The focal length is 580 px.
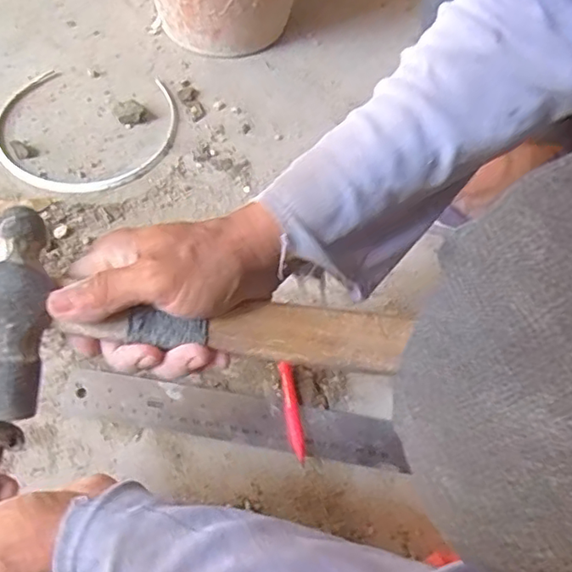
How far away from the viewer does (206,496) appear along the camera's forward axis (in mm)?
427

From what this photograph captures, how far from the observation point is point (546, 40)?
315 mm

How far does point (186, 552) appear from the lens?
0.253 meters

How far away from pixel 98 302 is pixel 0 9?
2.008 feet

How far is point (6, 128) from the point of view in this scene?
23.62 inches

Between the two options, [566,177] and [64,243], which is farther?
[64,243]

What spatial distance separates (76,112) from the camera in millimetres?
632

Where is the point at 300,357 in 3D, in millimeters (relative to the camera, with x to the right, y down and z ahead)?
(7, 42, 340)

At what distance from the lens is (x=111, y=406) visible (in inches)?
17.71

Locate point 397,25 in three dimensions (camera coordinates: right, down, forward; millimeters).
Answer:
(135, -323, 756)

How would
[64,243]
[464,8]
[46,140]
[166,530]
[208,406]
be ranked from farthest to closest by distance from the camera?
[46,140]
[64,243]
[208,406]
[464,8]
[166,530]

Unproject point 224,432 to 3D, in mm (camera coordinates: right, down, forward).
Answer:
(-49, 116, 449)

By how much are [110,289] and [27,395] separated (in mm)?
71

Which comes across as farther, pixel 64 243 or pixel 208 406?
pixel 64 243

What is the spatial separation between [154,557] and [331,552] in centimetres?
8.1

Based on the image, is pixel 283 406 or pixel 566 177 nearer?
pixel 566 177

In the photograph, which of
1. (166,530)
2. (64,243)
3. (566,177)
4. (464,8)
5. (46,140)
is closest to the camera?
(566,177)

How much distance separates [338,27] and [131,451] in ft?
1.981

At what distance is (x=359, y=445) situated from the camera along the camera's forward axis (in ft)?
1.509

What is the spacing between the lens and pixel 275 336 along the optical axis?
335 millimetres

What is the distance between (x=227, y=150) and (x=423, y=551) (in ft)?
1.403

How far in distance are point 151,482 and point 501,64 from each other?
1.170ft

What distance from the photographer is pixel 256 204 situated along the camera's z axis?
1.063ft
